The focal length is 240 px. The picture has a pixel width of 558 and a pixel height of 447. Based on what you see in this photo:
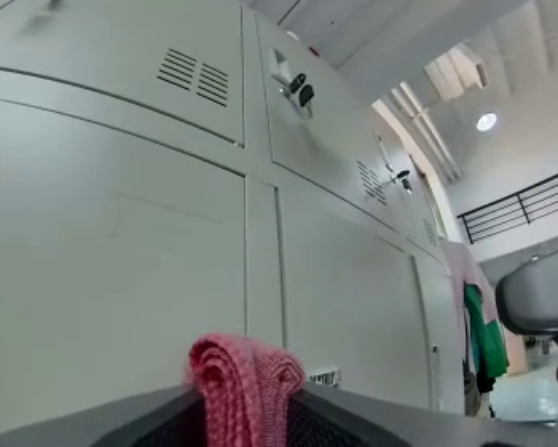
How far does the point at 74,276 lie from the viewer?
0.275 ft

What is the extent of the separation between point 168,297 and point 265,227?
0.295 ft

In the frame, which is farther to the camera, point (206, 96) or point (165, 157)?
point (206, 96)

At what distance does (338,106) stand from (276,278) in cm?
40.0

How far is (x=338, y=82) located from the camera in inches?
21.44

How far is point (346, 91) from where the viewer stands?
550mm

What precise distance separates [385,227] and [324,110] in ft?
0.662

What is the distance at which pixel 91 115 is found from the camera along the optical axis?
12.2 centimetres

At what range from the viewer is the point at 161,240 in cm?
12.1

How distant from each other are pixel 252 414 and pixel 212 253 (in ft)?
0.311

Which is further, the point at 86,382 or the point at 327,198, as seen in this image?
the point at 327,198

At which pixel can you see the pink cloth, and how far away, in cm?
[244,414], 6.2 cm

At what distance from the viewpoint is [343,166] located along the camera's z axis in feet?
1.076

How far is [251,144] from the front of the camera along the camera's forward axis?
0.212 meters

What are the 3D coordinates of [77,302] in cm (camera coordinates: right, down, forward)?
(-8.9, 3.2, 8.0)

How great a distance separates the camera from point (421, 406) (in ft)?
0.823

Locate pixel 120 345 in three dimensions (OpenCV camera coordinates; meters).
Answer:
(-0.071, 0.054, 0.085)

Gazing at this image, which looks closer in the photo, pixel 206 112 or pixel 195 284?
pixel 195 284
